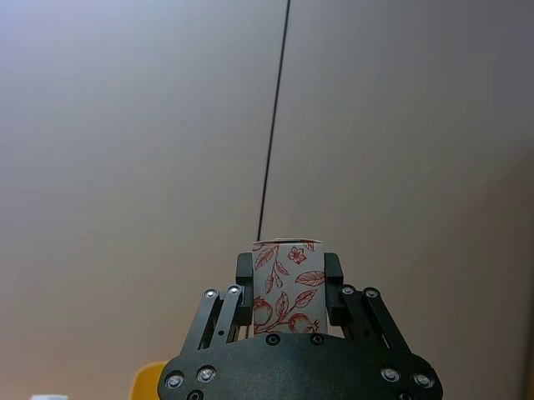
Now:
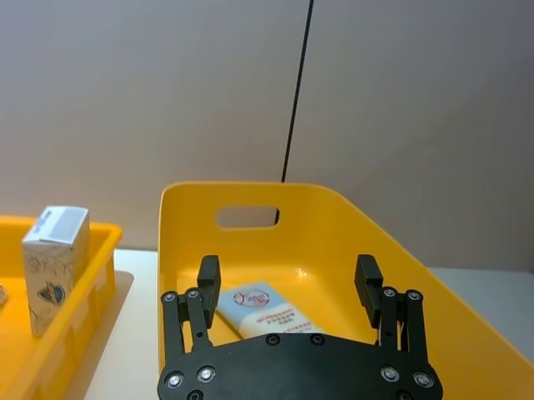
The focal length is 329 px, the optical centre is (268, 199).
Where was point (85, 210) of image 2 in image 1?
[66, 397]
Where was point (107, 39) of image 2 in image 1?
[108, 248]
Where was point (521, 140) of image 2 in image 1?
[443, 312]
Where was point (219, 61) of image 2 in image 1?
[193, 260]
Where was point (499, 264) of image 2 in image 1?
out of view
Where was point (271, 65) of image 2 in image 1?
[233, 262]
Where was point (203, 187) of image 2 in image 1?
hidden
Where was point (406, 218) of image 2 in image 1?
hidden
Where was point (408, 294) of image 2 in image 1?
on the gripper
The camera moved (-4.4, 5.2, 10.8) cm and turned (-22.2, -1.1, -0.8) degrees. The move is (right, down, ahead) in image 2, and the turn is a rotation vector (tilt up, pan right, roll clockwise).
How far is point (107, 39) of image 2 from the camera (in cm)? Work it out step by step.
Match in image 1: (108, 248)
Lens distortion: small
With the camera's turn undone = (108, 248) rotated by (22.2, 1.1, 0.8) degrees = (113, 117)
Shift in y = 117 - 39 = 78 px
Pixels from centre = 117 - 199 = -82 px
Depth = (focal length · move down - pixels from centre · move ahead) / shift = (329 · 5.2 - (-82) · 10.8) / 78 = (1710.8 - (-885.6)) / 78 = 2596.4 / 78 = 33.3 cm
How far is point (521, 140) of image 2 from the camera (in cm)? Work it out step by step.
Match in image 1: (443, 312)
Lens distortion: small
With the camera's turn undone = (443, 312) rotated by (22.2, 1.1, 0.8) degrees = (441, 183)
Shift in x = 441 - 521 = -80 px
Pixels from centre = 441 - 268 = 173 px
Depth = (focal length · move right - pixels from centre · move ahead) / shift = (329 · (-4.4) - 173 · 10.8) / (-80) = (-1447.6 - 1868.4) / (-80) = -3316 / (-80) = 41.5 cm
